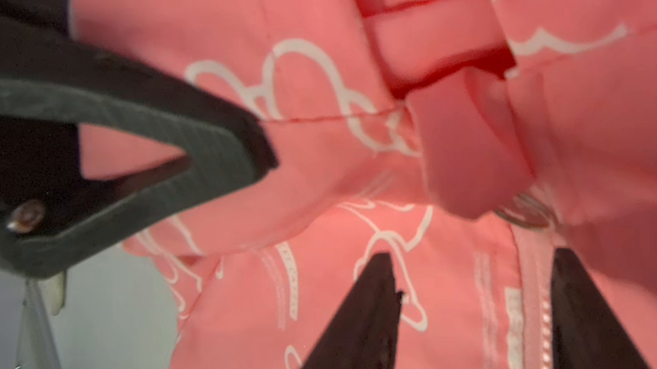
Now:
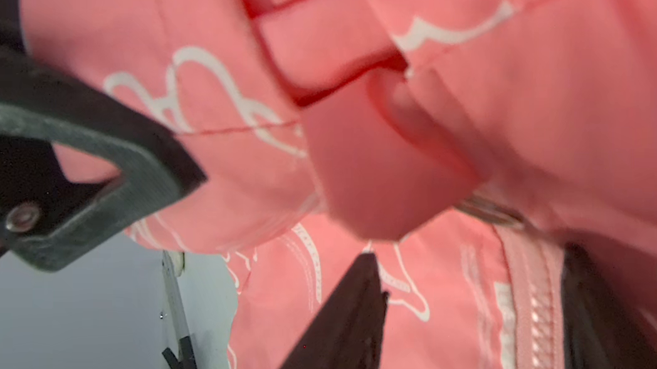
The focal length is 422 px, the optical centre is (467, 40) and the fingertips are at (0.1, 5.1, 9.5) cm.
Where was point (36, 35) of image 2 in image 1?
[86, 20]
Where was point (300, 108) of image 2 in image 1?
[396, 99]
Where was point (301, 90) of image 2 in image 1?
[402, 82]
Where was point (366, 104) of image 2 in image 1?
[465, 96]
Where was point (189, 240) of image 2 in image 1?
[205, 240]
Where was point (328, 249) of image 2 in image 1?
[310, 263]
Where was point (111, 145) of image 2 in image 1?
[195, 129]
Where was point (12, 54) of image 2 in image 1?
[60, 38]
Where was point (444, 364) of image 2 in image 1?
[445, 368]
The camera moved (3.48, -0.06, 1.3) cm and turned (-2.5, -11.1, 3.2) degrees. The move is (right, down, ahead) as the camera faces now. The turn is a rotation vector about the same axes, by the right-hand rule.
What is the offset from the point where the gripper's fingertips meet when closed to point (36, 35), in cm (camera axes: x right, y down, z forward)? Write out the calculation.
Same point in image 1: (86, 20)
Lens distortion: small
Without the rotation = (86, 20) rotated by (2.5, 11.1, -3.2) degrees = (212, 22)
Parallax in x = 212 - 36 = 176 px
Pixels from centre = 212 - 467 = -255 px
Depth = (focal length × move right - pixels from centre × move ahead) / parallax = (422 × 3.48 - (-255) × 1.3) / 176 = (1468.56 - (-331.5)) / 176 = 1800.06 / 176 = 10.2 cm
Right of the camera = (x - centre x) × depth / focal length = (36 - 467) × 10.2 / 422 = -10.4 cm
Down from the camera = (y - centre y) × depth / focal length = (35 - 40) × 10.2 / 422 = -0.1 cm
Offset = (right, down, depth) - fingertips = (-10.4, -0.1, 10.2) - (0.1, 5.1, 9.5) = (-10.5, -5.2, 0.7) cm
Would the fingertips close on that exact spot? no
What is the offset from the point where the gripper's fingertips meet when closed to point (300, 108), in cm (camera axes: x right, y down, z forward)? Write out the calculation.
Same point in image 1: (396, 99)
Lens distortion: small
Without the rotation = (396, 99) rotated by (2.5, 11.1, -3.2) degrees = (481, 81)
Parallax in x = 481 - 300 = 181 px
Pixels from centre = 481 - 467 = 14 px
Depth = (focal length × move right - pixels from centre × move ahead) / parallax = (422 × 3.48 - 14 × 1.3) / 181 = (1468.56 - 18.2) / 181 = 1450.36 / 181 = 8.0 cm
Right of the camera = (x - centre x) × depth / focal length = (300 - 467) × 8.0 / 422 = -3.2 cm
Down from the camera = (y - centre y) × depth / focal length = (108 - 40) × 8.0 / 422 = 1.3 cm
Offset = (right, down, depth) - fingertips = (-3.2, 1.3, 8.0) - (0.1, 5.1, 9.5) = (-3.3, -3.8, -1.5) cm
Would the fingertips close on that exact spot? no
